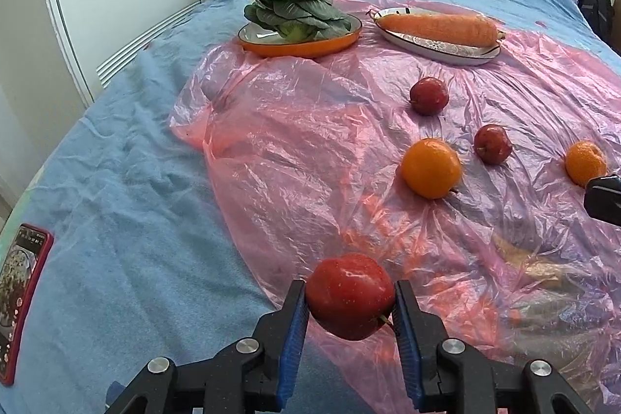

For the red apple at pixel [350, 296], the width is three centimetres.
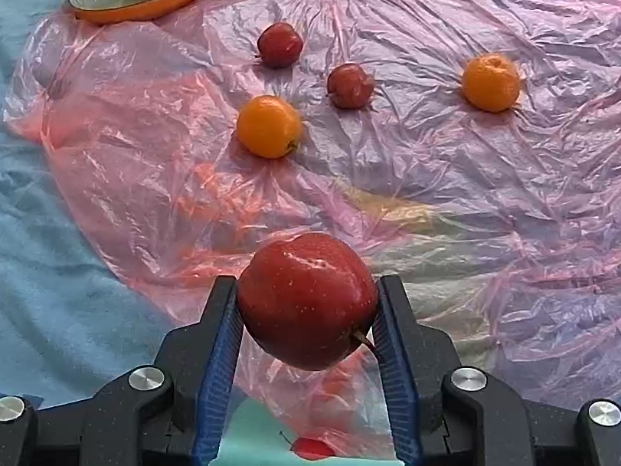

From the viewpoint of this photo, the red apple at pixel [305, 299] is ten centimetres away.
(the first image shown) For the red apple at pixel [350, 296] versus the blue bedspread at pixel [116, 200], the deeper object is the blue bedspread.
